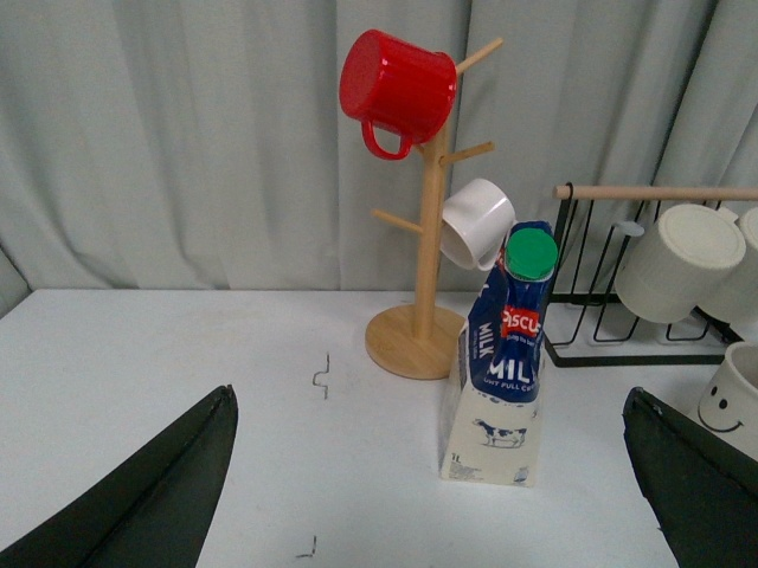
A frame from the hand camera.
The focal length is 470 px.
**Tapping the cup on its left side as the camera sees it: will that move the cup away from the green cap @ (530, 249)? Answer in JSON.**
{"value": "no"}

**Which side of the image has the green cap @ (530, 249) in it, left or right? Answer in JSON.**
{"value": "right"}

